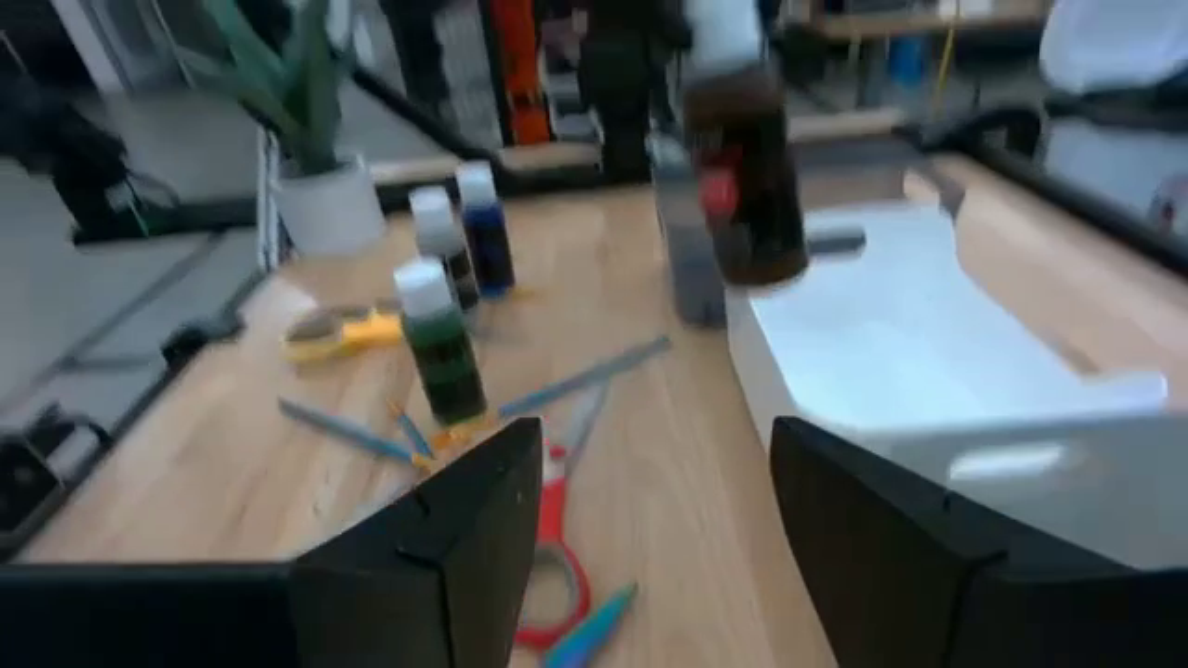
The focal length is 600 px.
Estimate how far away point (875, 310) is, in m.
0.40
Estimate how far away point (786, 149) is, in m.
0.19
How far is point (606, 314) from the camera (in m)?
0.46
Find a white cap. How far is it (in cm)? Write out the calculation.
Position in the image: (422, 284)
Opposite edges: (415, 261), (430, 312)
Apparent size = √((430 - 415)² + (312 - 261)²) = 53 px
Physical size ≈ 2.9 cm
Distance = focal length · physical size / apparent size = 600 · 2.9 / 53 = 32.8 cm
